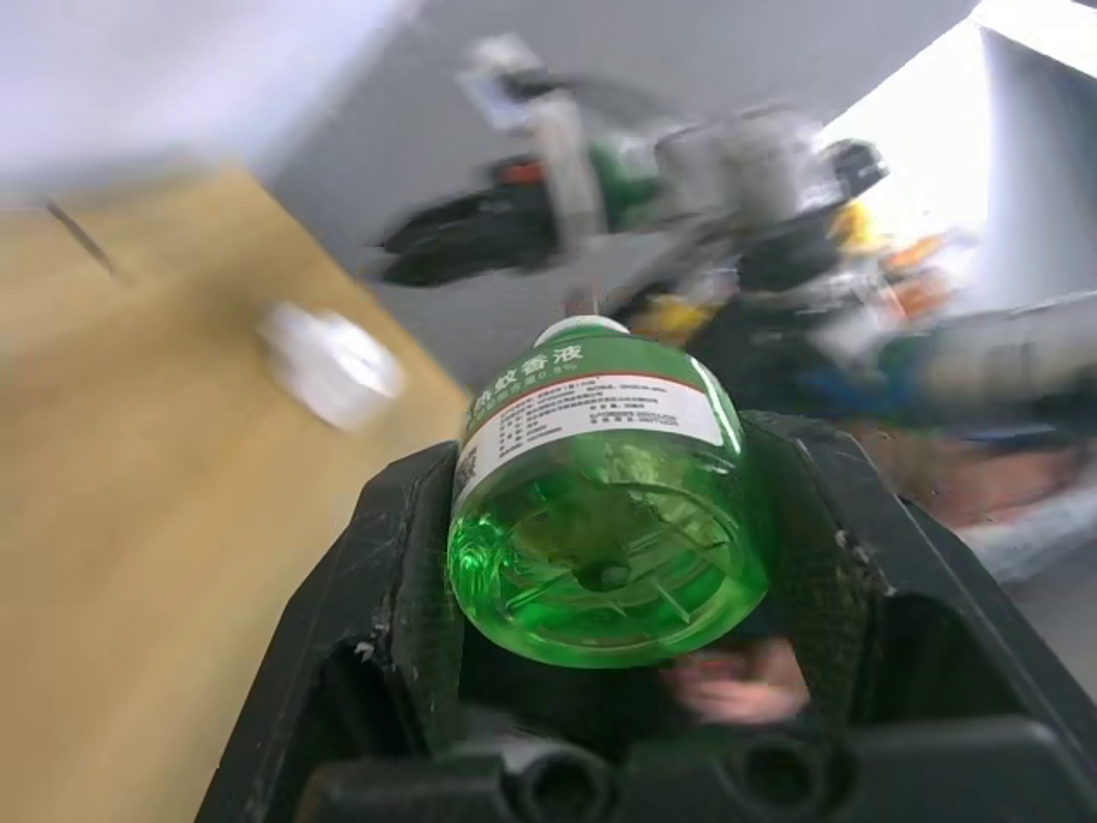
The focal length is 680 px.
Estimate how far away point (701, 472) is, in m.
0.081
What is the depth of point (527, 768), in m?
0.058
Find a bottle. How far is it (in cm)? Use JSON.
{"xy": [600, 516], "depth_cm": 8.4}
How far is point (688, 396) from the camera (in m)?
0.089
